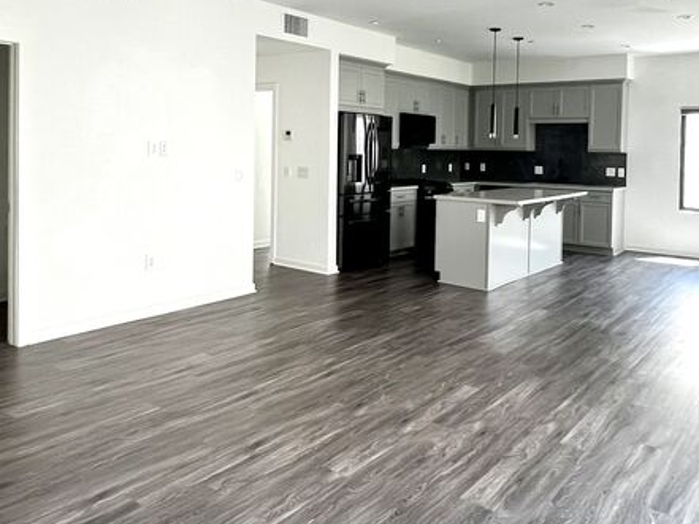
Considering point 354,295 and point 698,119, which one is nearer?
point 354,295

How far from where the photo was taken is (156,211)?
524 centimetres

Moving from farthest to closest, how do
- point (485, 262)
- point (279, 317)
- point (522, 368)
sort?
point (485, 262), point (279, 317), point (522, 368)

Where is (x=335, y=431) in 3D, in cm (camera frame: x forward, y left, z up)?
(331, 6, -82)

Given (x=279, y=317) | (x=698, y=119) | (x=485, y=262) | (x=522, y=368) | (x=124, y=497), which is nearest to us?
(x=124, y=497)

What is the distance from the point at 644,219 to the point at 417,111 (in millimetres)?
3581

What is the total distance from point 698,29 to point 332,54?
4.03 meters

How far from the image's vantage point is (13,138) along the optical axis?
433 centimetres

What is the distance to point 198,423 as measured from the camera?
341cm

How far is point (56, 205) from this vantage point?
15.1ft

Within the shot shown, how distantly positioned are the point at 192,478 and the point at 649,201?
25.4ft

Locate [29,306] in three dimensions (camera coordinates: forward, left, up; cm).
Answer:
(460, 223, -26)

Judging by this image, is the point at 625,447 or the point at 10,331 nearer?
the point at 625,447

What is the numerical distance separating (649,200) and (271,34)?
5.86 metres

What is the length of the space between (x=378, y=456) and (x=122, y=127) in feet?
10.8

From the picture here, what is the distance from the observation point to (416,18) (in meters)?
6.23

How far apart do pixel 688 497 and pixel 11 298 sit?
4.25m

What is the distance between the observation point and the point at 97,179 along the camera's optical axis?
4.80 meters

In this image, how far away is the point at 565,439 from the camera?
322cm

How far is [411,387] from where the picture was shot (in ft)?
12.8

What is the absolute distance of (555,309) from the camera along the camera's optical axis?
5.70 metres

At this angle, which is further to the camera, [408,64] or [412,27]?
[408,64]

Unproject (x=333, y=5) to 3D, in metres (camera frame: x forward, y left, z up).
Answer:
(5.78, 0.15, 2.53)
